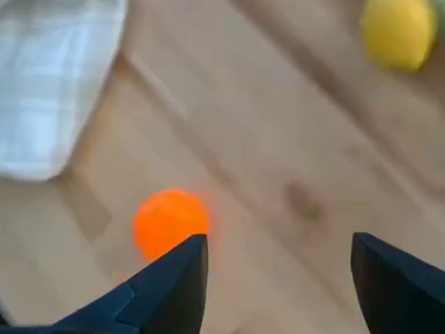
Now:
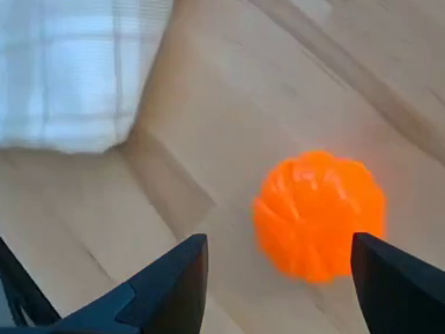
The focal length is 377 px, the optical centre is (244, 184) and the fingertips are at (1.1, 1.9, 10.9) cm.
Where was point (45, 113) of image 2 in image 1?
[6, 154]
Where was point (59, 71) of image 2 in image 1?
[20, 128]
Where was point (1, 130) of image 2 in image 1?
out of view
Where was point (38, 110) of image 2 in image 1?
[1, 151]
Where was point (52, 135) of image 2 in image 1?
[9, 168]
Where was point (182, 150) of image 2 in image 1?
[96, 185]
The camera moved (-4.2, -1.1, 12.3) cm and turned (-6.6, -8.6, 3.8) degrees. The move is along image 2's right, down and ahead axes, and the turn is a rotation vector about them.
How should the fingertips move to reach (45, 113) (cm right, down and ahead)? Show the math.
Match in image 1: (6, 154)
Lens distortion: small, but the point shifts too little to triangulate reliably
Estimated depth ≈ 19.2 cm
Right of the camera ≈ -10.3 cm
Down from the camera ≈ -3.7 cm
Offset = (right, down, depth) - fingertips = (-10.3, -3.7, 19.2) - (1.1, 1.9, 10.9) = (-11.4, -5.6, 8.3) cm
Would the fingertips close on that exact spot? no
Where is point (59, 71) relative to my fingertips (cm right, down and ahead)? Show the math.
Match in image 1: (20, 128)
Lens distortion: small, but the point shifts too little to triangulate reliably
Estimated depth ≈ 18.6 cm
Right of the camera ≈ -9.3 cm
Down from the camera ≈ -5.7 cm
Offset = (right, down, depth) - fingertips = (-9.3, -5.7, 18.6) - (1.1, 1.9, 10.9) = (-10.4, -7.6, 7.7) cm
Would the fingertips close on that exact spot? no
